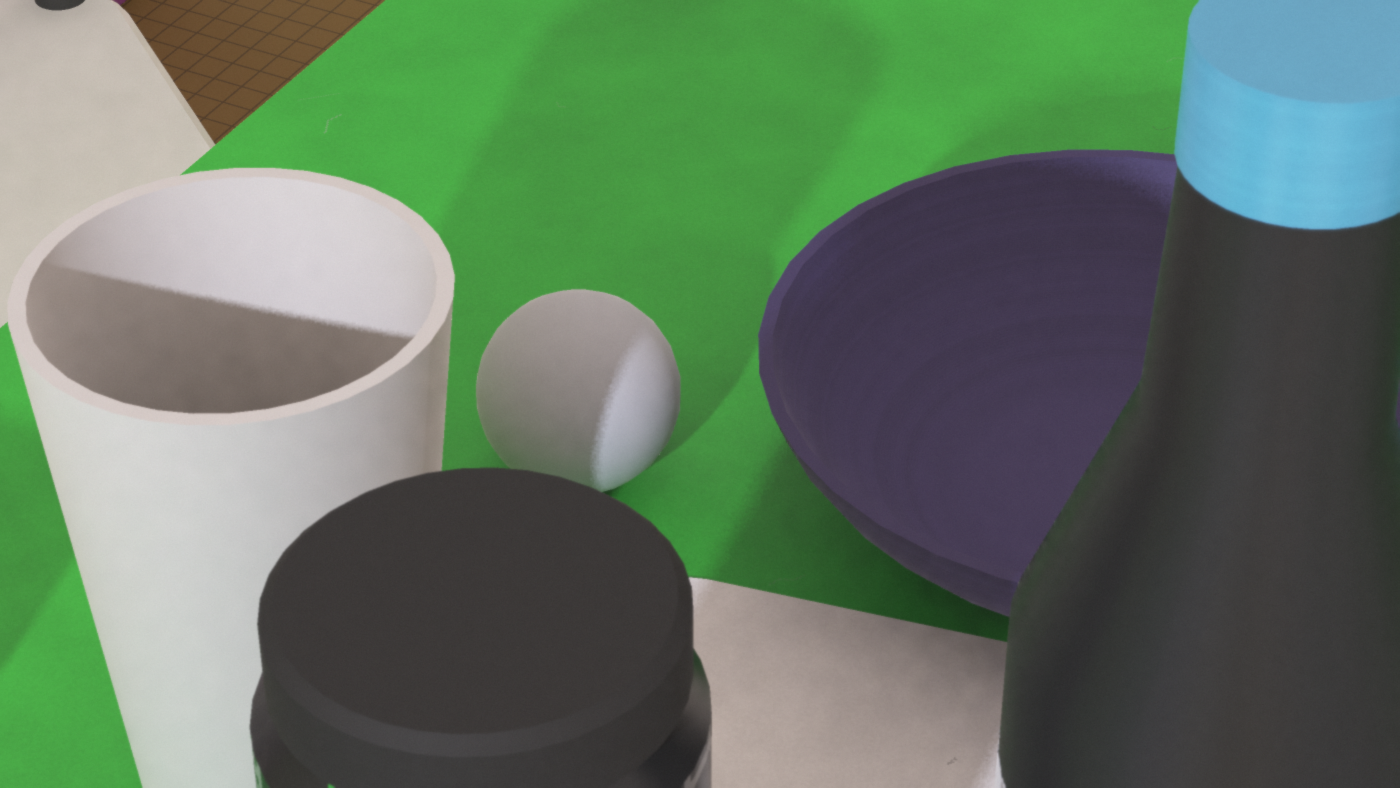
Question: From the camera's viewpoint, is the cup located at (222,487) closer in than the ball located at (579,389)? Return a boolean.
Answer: true

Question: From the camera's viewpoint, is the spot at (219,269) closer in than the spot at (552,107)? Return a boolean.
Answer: true

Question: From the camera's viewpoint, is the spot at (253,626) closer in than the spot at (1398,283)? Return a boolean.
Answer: false

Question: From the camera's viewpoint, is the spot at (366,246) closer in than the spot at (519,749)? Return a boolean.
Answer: false

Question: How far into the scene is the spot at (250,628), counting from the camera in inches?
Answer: 20.9 inches

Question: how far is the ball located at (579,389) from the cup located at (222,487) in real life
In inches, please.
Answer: 5.4 inches

